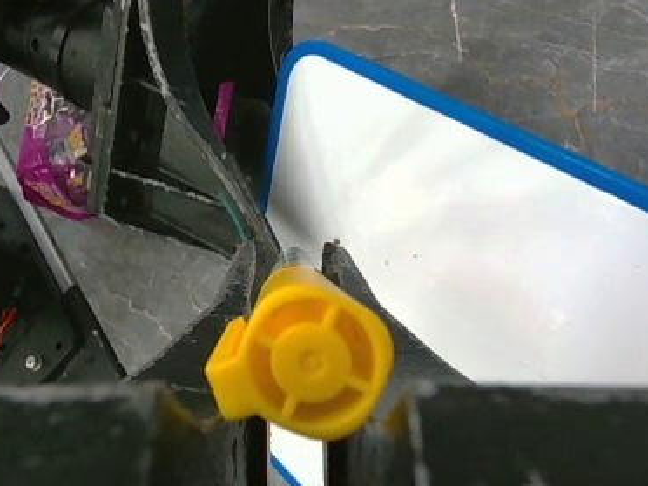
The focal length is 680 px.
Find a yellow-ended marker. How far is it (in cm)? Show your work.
Location: (307, 363)
Edges: (264, 416), (353, 298)
Size in pixels = √((353 − 264)² + (416 − 298)²) = 148 px
Actual size ≈ 1.5 cm
Distance = focal length × actual size ÷ size in pixels = 680 × 1.5 ÷ 148 = 6.9 cm
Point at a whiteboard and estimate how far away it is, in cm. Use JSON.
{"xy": [540, 267], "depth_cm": 21.5}
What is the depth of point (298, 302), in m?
0.069
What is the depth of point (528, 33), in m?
0.402
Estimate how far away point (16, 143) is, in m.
0.612
